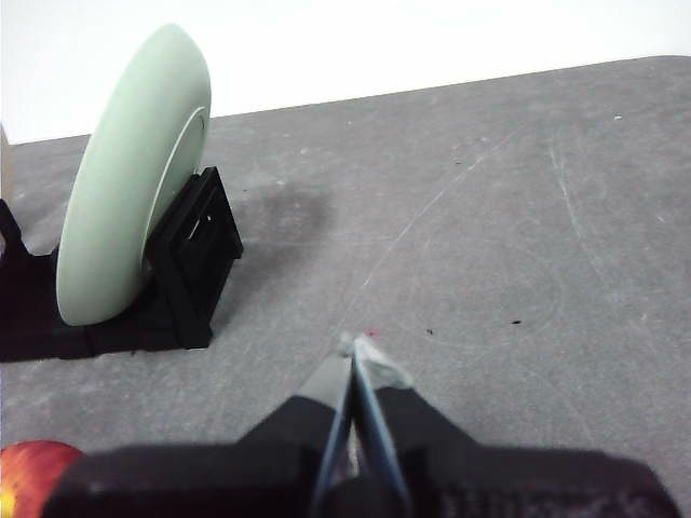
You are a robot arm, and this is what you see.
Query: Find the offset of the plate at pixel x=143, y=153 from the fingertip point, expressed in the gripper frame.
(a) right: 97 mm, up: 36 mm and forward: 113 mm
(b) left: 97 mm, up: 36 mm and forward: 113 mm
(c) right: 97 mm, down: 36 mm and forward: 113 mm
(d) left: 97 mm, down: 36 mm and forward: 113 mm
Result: b
